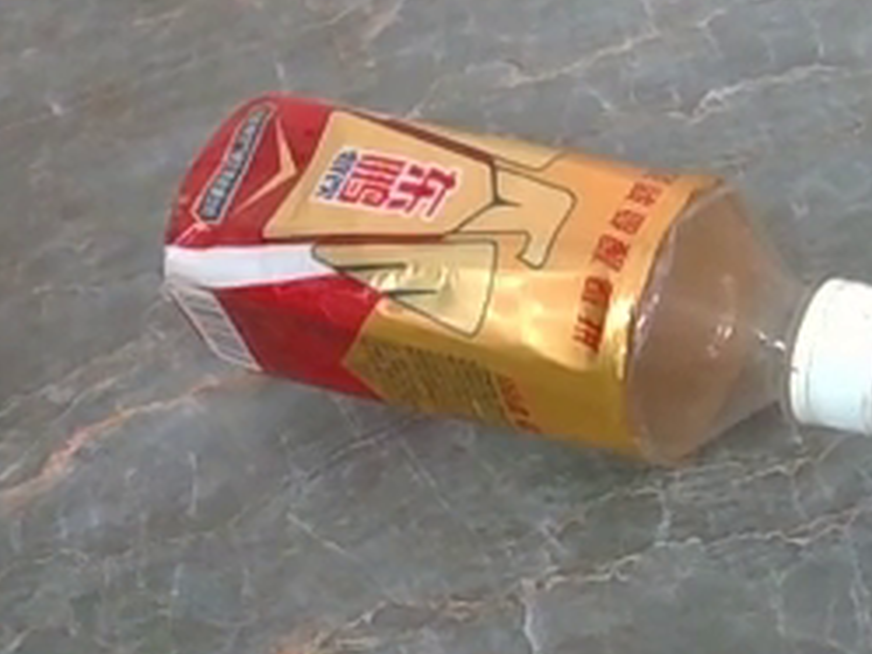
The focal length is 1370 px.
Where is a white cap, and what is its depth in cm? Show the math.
Location: (859, 344)
Endpoints: (842, 427), (871, 283)
Apparent size = sqrt((871 - 842)**2 + (427 - 283)**2) = 147 px
Real size ~ 2.9 cm
Distance = focal length * real size / apparent size = 1370 * 2.9 / 147 = 27.0 cm
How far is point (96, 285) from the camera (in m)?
0.459
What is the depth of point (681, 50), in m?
0.417
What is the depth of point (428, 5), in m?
0.487
